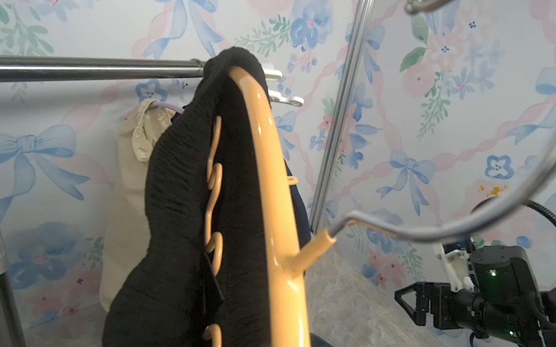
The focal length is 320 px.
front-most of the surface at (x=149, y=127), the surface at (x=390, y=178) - the surface at (x=149, y=127)
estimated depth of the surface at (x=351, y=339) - 31.1 inches
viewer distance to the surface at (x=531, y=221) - 26.5 inches
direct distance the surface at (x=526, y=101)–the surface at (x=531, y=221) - 9.8 inches
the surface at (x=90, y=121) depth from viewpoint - 25.4 inches
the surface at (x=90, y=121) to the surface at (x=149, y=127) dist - 5.7 inches
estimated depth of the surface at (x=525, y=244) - 27.1 inches
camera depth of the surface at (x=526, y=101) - 25.8 inches
